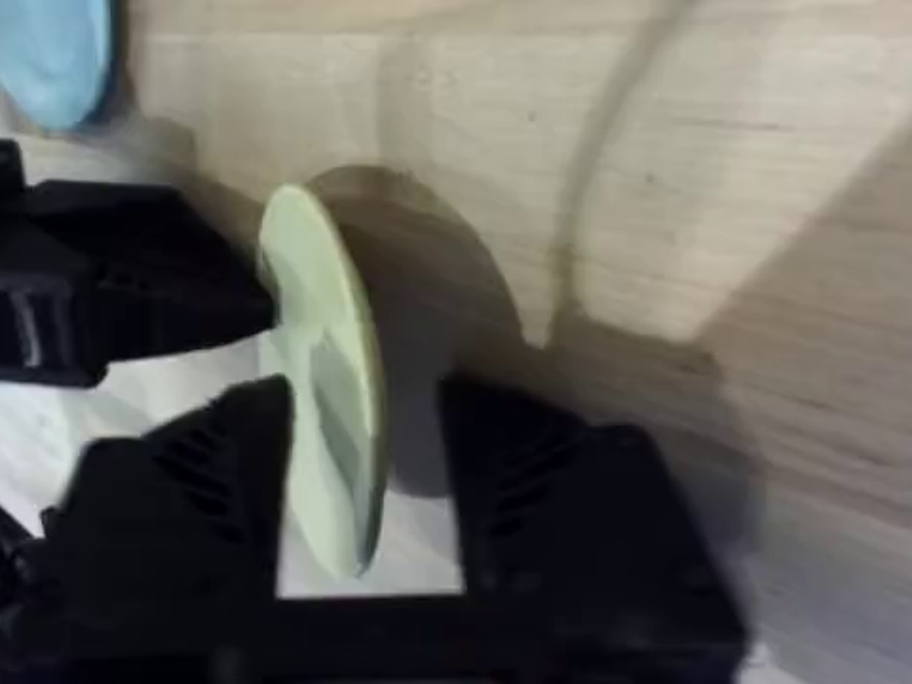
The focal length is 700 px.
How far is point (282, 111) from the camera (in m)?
0.213
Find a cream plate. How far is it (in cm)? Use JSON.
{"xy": [329, 428], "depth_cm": 19.2}
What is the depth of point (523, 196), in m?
0.168
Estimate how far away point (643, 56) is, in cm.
13.9
